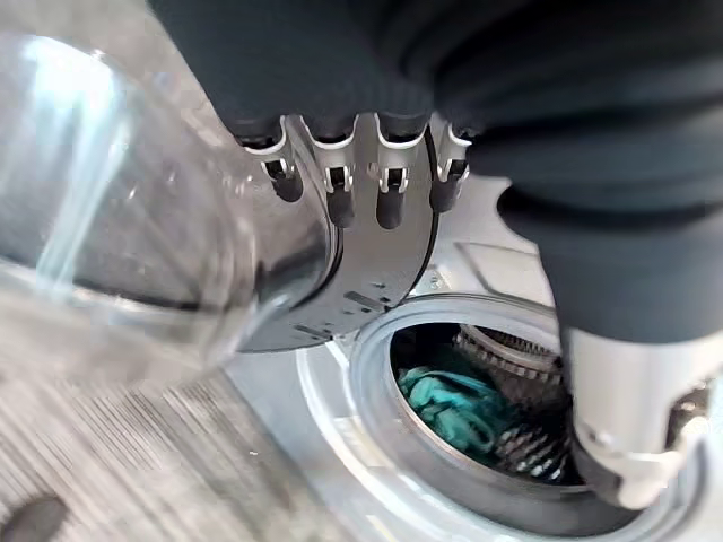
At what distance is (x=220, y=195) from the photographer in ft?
0.699

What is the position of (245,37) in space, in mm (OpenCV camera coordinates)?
(-22, -45, 63)

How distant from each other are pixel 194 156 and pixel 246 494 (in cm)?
57.8

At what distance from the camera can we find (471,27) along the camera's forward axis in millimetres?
48

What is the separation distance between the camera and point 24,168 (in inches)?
6.51

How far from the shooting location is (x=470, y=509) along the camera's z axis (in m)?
0.443

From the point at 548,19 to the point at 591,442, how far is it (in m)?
0.095

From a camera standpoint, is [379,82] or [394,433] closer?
[379,82]

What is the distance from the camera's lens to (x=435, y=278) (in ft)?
0.990

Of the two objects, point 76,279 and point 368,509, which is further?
point 368,509

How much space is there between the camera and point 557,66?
0.151 ft

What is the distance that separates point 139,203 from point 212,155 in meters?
0.049

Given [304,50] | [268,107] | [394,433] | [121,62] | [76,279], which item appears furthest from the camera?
[394,433]

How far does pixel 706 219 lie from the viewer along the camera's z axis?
0.053 meters

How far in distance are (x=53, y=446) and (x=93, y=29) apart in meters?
0.537

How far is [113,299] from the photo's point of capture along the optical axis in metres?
0.212

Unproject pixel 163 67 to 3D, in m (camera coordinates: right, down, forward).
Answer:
(-0.088, -0.096, 0.150)

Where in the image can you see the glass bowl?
(114,237)
